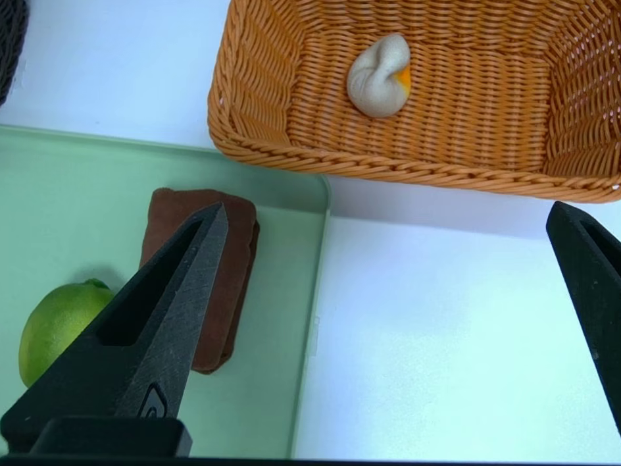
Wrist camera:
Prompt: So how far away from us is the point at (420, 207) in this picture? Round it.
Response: 36 cm

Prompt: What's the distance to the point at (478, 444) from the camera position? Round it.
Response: 31 cm

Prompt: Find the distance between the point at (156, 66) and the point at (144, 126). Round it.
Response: 7 cm

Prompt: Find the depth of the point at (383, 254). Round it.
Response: 35 cm

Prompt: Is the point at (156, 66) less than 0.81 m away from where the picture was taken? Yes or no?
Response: yes

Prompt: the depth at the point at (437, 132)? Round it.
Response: 36 cm

